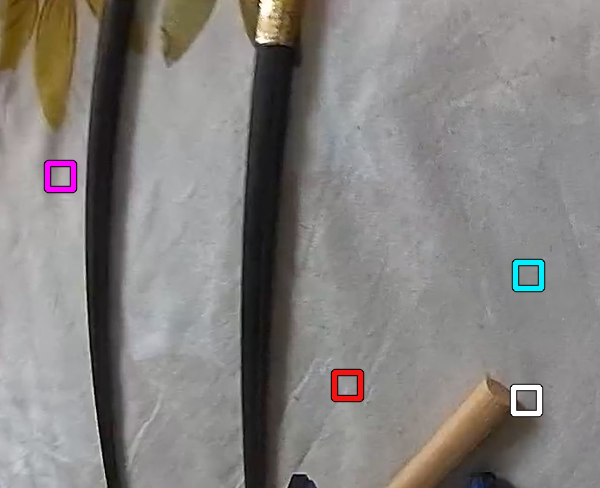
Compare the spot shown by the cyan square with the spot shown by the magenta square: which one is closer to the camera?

the spot shown by the cyan square

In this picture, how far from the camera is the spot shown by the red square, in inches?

4.7in

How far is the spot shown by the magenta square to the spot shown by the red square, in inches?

3.9in

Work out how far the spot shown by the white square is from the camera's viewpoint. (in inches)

4.1in

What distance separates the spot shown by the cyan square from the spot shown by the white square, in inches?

1.0in

